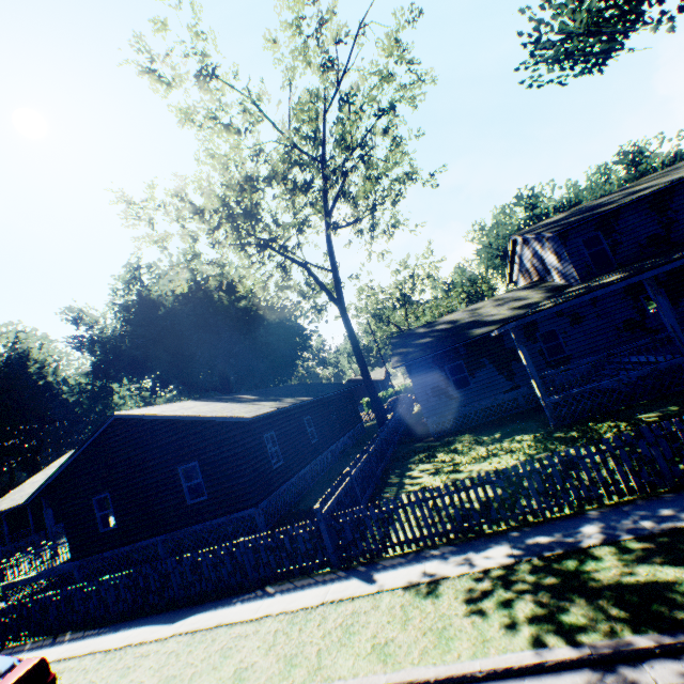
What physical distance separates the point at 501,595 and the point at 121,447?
1613 centimetres

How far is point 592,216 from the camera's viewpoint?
16.7 m

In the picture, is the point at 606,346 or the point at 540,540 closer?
the point at 540,540

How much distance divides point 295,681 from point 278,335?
30.4 meters

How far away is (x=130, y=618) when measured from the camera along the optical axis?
391 inches

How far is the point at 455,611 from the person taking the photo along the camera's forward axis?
560 cm

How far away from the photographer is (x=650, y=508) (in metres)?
6.43

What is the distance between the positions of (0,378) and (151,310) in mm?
43319

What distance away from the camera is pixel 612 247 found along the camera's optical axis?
17469 mm

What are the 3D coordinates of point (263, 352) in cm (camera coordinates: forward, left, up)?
(3412, 784, -101)

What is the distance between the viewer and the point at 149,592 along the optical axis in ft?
33.0

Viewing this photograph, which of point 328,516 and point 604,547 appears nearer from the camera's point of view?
point 604,547

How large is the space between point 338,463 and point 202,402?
9.48 meters

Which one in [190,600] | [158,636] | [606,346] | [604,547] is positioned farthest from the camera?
[606,346]

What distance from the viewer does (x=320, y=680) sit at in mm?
5219

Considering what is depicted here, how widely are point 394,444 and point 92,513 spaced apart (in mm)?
15537

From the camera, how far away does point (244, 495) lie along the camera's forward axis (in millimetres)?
13789

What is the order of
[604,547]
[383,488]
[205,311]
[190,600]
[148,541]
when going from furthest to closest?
1. [205,311]
2. [148,541]
3. [383,488]
4. [190,600]
5. [604,547]

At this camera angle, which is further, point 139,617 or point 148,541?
point 148,541

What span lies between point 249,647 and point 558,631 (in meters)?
5.51

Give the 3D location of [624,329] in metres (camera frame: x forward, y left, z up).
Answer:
(17.14, -14.17, 0.62)

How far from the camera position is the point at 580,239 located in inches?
704

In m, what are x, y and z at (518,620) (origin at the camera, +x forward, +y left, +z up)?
(4.99, -2.58, -4.06)
